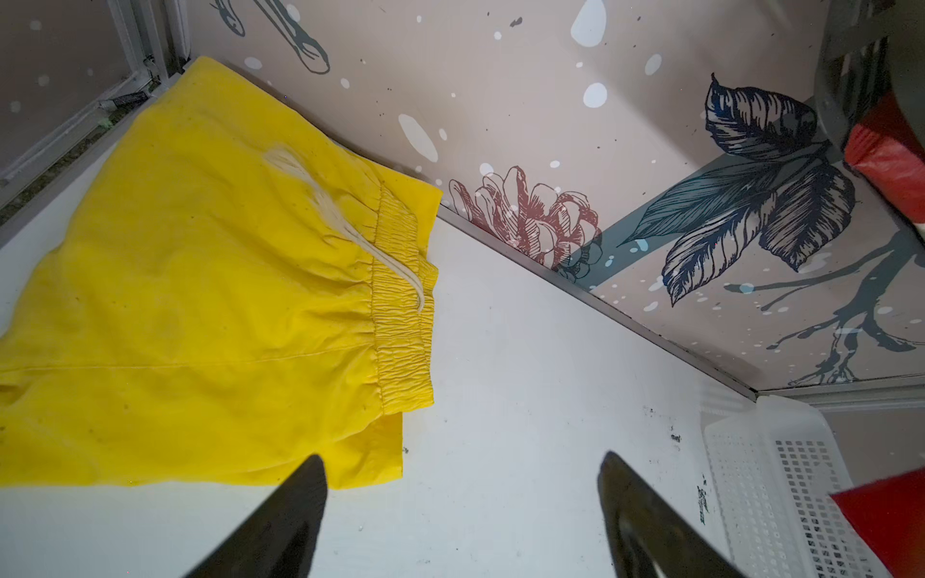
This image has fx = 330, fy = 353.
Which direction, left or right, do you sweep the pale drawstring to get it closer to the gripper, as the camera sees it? right
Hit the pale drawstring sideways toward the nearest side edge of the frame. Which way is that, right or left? left
